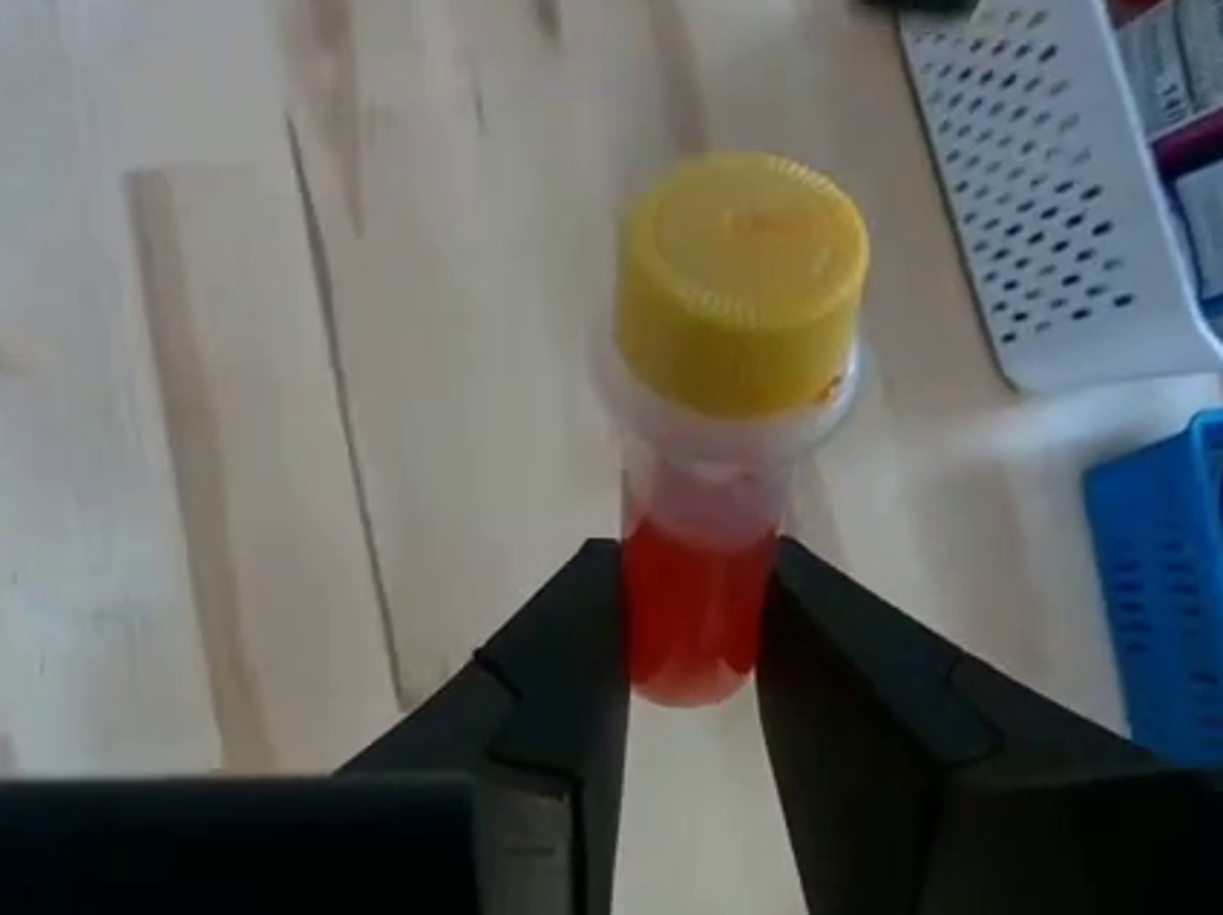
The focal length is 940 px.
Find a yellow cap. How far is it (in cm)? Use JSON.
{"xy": [743, 237], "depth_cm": 5.9}
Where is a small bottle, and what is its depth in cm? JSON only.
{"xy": [729, 352], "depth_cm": 5.7}
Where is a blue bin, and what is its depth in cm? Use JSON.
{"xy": [1152, 502], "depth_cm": 30.7}
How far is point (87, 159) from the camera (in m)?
0.241
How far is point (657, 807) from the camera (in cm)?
26.8
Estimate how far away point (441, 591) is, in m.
0.256
